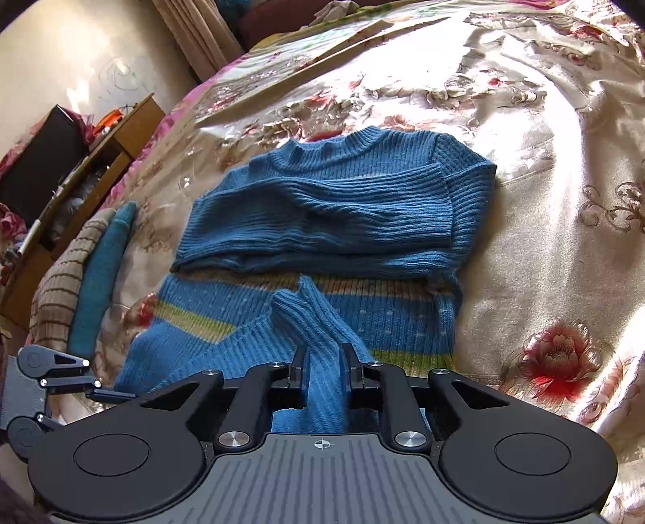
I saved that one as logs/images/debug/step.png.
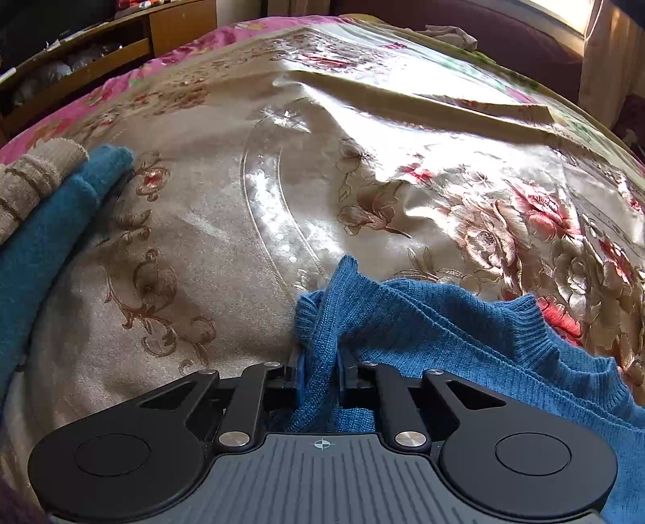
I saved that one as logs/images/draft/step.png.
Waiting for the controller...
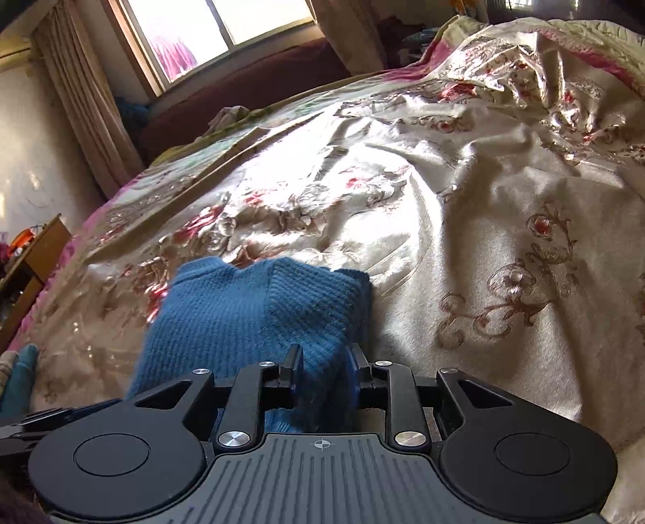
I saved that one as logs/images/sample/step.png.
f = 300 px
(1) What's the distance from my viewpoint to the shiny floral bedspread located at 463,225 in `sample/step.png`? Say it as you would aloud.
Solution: twenty-three centimetres
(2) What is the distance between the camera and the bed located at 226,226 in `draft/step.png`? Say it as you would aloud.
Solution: twenty centimetres
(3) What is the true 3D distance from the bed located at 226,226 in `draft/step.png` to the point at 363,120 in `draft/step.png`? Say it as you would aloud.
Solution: twenty centimetres
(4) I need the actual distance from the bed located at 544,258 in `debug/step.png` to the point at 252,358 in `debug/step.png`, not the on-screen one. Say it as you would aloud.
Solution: twenty-two centimetres
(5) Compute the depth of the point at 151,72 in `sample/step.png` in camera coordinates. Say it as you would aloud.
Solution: one hundred sixty-eight centimetres
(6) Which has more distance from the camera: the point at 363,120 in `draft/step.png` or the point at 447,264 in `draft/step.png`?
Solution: the point at 363,120 in `draft/step.png`
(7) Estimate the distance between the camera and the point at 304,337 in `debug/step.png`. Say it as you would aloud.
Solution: twenty centimetres
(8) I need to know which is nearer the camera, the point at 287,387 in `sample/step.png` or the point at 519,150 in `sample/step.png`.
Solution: the point at 287,387 in `sample/step.png`
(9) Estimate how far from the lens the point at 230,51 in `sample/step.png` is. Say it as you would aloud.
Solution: one hundred sixty-two centimetres
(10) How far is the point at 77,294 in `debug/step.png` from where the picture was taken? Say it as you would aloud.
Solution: thirty-seven centimetres
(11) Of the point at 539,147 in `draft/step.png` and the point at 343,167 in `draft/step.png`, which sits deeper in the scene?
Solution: the point at 539,147 in `draft/step.png`
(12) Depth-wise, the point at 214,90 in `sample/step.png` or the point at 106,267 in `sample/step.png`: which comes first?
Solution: the point at 106,267 in `sample/step.png`
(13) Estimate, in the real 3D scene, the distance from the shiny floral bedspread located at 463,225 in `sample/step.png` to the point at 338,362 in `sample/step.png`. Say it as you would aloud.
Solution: sixteen centimetres
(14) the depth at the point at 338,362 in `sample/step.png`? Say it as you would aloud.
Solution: sixteen centimetres
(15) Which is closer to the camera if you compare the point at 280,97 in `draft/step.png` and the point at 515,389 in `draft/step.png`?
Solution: the point at 515,389 in `draft/step.png`
